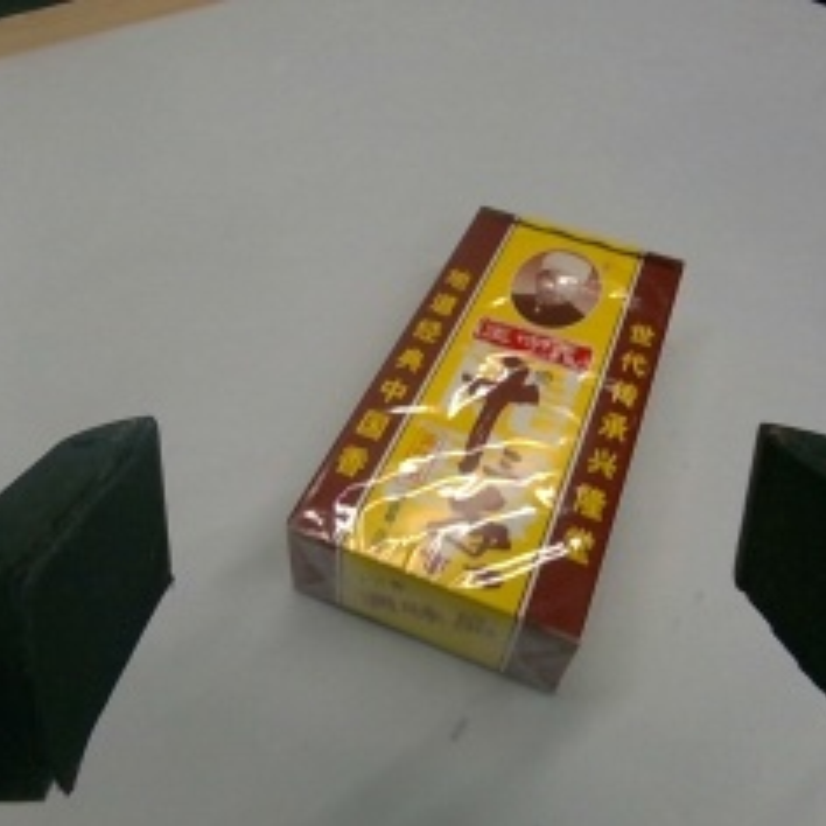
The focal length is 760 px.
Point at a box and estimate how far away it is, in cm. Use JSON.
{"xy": [453, 516], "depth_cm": 14.8}
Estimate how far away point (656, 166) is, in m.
0.278
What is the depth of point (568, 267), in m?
0.199
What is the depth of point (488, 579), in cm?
14.0
